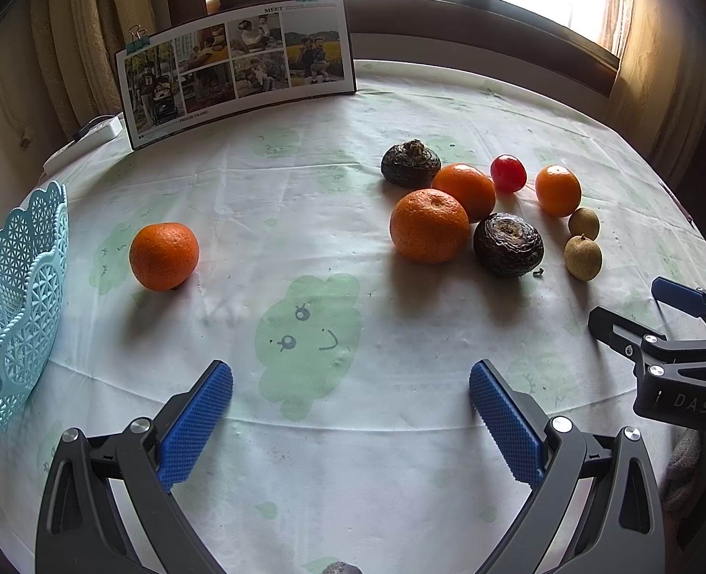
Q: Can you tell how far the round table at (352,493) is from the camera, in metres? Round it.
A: I'd estimate 0.09 m.
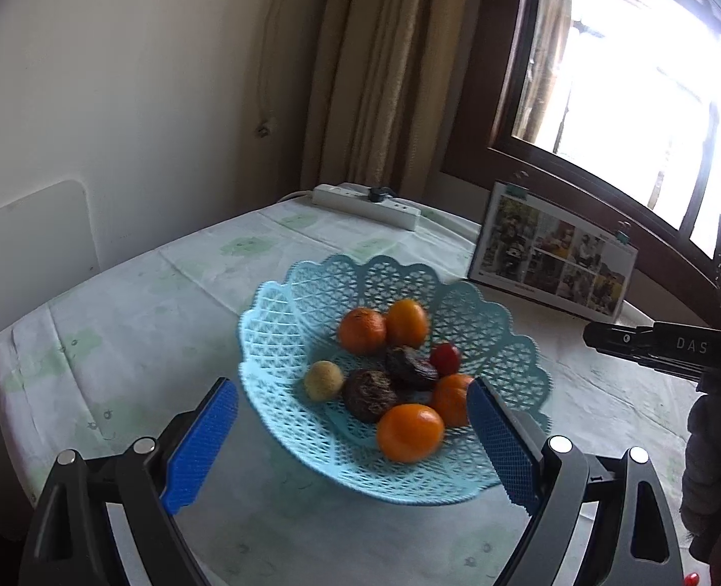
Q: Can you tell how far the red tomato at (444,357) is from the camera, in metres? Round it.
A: I'd estimate 0.23 m.
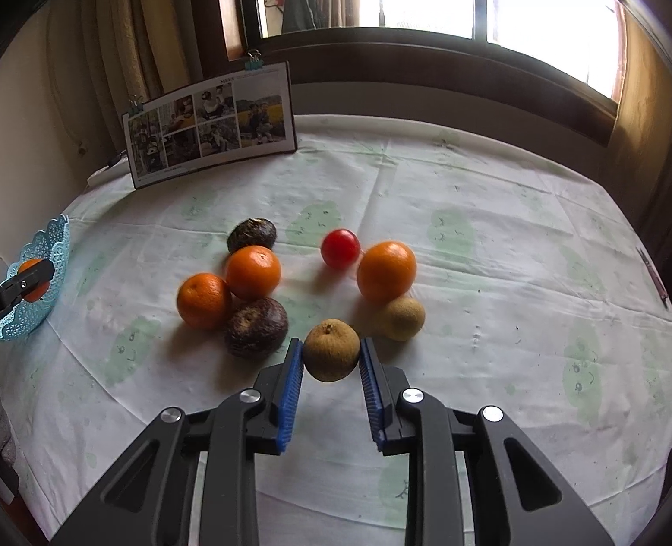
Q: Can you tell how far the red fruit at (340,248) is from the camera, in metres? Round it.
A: I'd estimate 0.18 m.
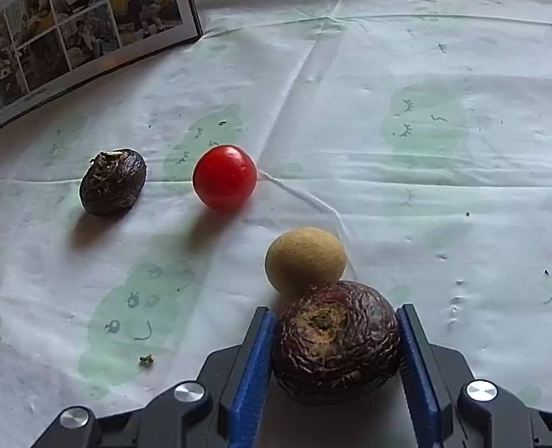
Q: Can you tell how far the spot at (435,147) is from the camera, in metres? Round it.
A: I'd estimate 0.17 m.
